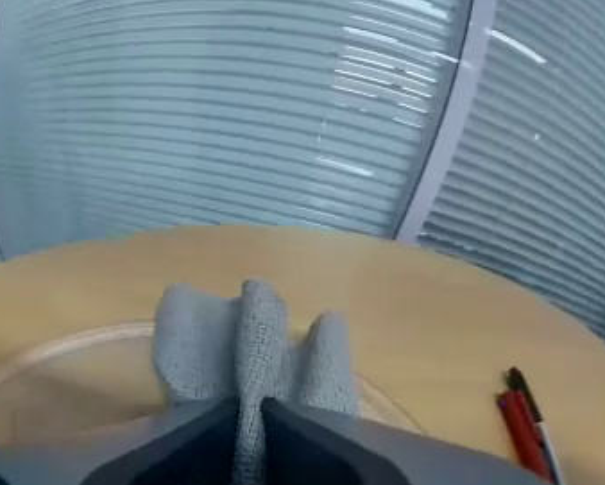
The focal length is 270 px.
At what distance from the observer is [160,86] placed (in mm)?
365

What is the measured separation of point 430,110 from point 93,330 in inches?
17.68

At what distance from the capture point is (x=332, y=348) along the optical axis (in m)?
0.116

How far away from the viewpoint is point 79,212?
484mm

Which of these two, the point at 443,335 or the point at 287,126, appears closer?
the point at 443,335

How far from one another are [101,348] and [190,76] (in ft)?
1.333

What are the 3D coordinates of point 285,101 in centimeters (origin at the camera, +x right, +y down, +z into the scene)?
(-1.9, -20.6, 37.5)

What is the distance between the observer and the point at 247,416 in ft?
0.285

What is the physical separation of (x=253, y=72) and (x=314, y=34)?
10.0 cm

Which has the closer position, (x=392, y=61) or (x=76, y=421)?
(x=76, y=421)

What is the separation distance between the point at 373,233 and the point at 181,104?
1.227ft

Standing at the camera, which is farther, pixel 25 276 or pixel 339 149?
pixel 339 149

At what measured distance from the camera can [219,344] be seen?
11.6 centimetres

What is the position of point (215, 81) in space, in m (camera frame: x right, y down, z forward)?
(-0.121, -0.245, 0.362)

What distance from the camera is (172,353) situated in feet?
0.363

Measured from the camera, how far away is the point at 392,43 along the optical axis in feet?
1.072

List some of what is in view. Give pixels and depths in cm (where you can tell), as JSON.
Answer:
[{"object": "turntable plate", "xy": [45, 378], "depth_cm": 8.2}, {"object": "cloth", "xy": [240, 339]}]

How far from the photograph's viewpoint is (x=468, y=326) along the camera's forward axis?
224 millimetres
